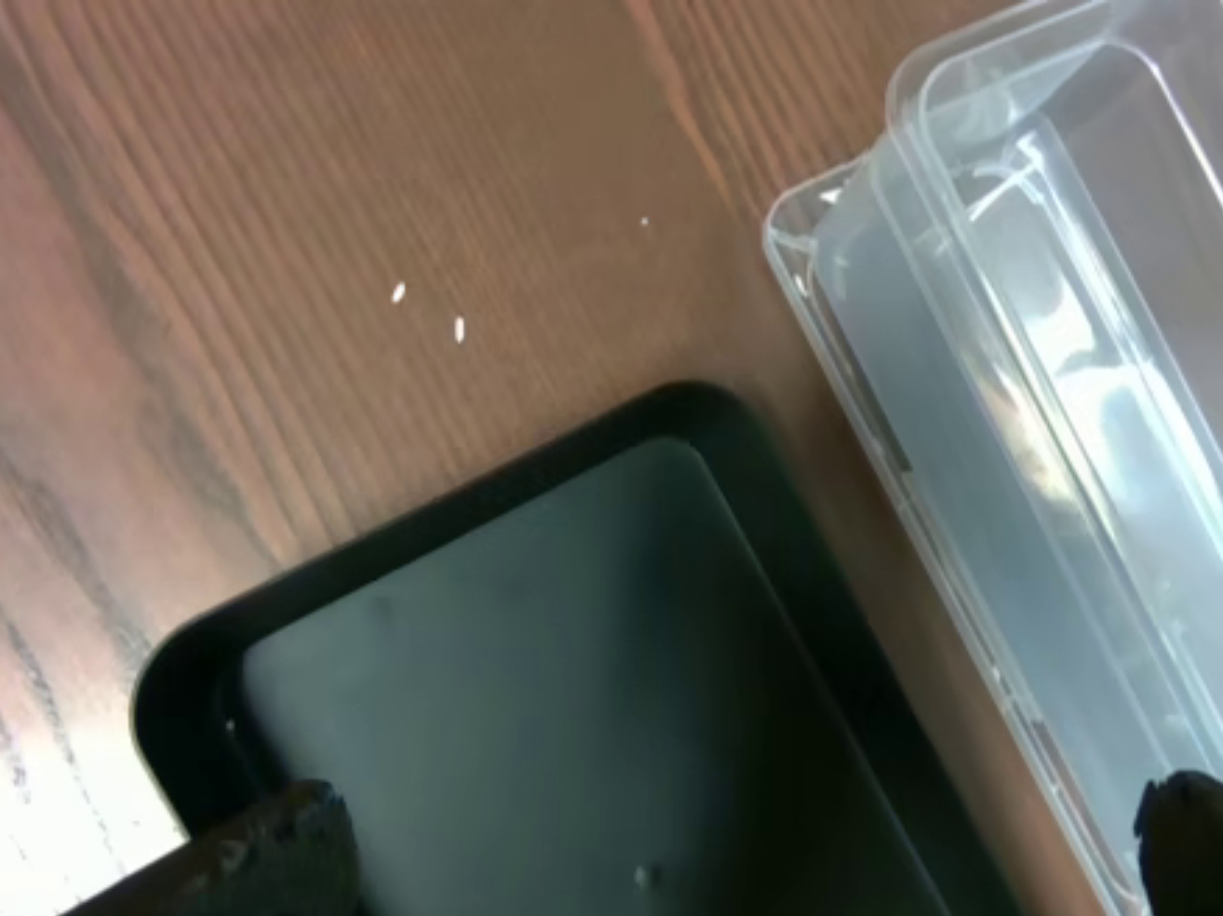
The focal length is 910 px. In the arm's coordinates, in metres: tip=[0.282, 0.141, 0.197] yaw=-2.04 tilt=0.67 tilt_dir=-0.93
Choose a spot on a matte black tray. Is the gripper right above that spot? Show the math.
Matte black tray: at (571, 671)
Going straight down, the gripper lands at: (523, 691)
Error right in the picture ≈ 0.015 m
Error up in the picture ≈ 0.006 m
Picture right, in the arm's axes = (cos(yaw), sin(yaw)) = (cos(-2.04), sin(-2.04)) = (-0.452, -0.892)
Picture up, in the arm's axes = (-sin(yaw), cos(yaw)) = (0.892, -0.452)
Move = error right × picture right + error up × picture up = 0.015 × (-0.452, -0.892) + 0.006 × (0.892, -0.452) = (-0.001, -0.016) m
New position = tip + move = (0.282, 0.141) + (-0.001, -0.016) = (0.281, 0.125) m
Distance to move = √((-0.001)² + (-0.016)²) = 0.016 m
Lined up (within 0.02 m)? 0.016 < 0.02, so yes
